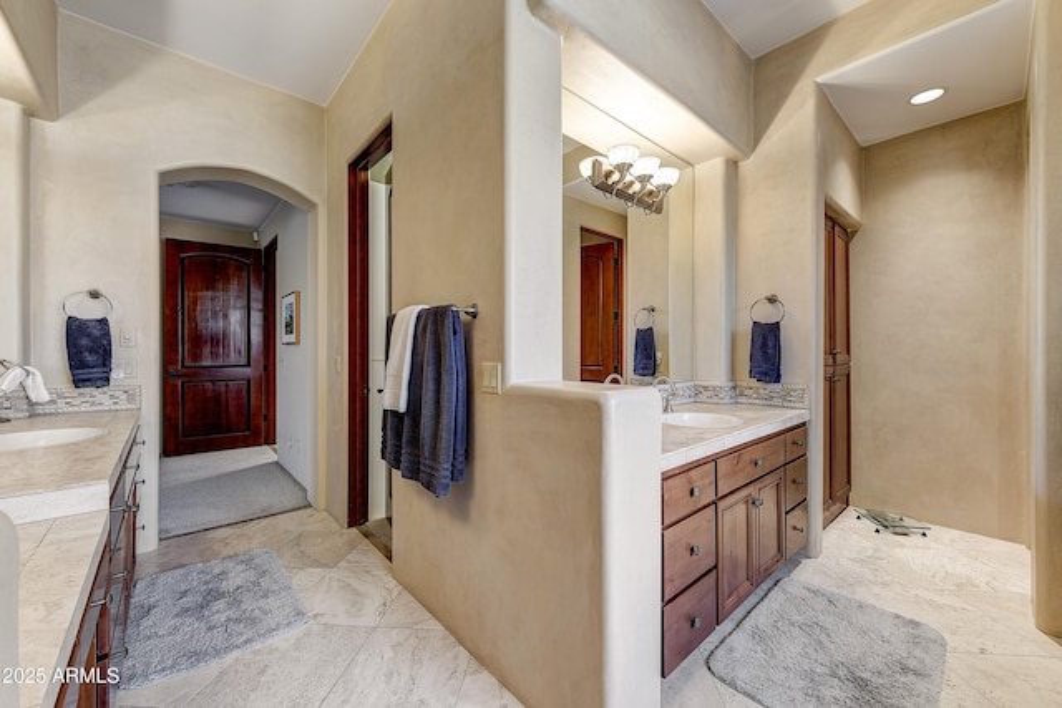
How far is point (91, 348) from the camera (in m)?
2.227
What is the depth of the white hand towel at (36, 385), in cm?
174.0
